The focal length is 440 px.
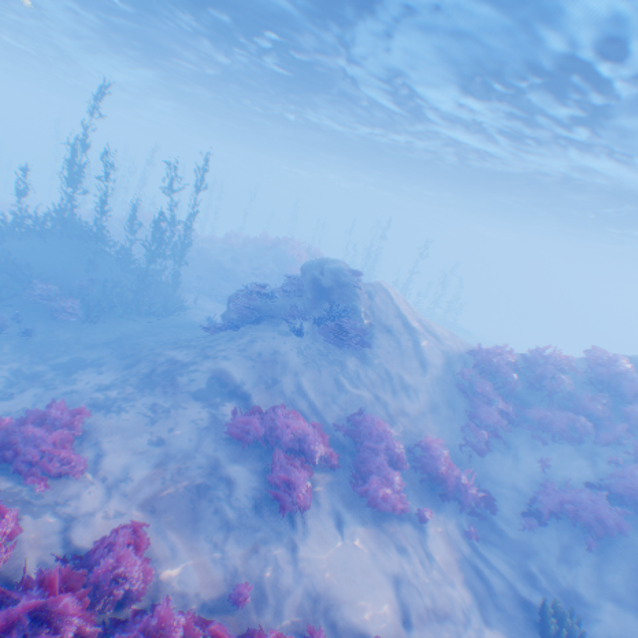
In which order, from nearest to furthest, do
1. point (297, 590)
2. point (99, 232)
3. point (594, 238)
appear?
point (297, 590)
point (99, 232)
point (594, 238)

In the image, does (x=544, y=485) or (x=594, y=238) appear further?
(x=594, y=238)

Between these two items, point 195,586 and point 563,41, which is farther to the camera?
point 563,41

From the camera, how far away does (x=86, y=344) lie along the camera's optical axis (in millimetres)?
15206

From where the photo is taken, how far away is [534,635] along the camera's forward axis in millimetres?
9110

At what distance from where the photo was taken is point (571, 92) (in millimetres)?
16370

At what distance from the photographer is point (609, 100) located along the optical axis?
1617 centimetres

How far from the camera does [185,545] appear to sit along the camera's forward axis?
297 inches

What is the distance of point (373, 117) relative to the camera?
1039 inches

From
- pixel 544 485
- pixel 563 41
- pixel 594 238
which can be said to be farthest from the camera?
pixel 594 238

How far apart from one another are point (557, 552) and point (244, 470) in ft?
27.0

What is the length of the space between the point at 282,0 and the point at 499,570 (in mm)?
18728

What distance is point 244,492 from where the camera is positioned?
892cm

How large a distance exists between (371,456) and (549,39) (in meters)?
13.0

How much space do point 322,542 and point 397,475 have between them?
2781 millimetres

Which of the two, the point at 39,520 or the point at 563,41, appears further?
the point at 563,41

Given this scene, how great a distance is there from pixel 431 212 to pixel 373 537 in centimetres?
6134

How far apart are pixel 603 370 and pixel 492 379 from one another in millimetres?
3630

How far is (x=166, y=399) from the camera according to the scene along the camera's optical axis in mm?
11270

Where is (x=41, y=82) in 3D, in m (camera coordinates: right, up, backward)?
(-33.40, 28.19, -52.30)

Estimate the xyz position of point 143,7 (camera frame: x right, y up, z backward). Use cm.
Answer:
(-795, 1392, -1996)

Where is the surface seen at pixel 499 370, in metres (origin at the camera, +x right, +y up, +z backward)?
(6.09, -1.80, -15.21)

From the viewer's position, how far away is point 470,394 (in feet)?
46.8
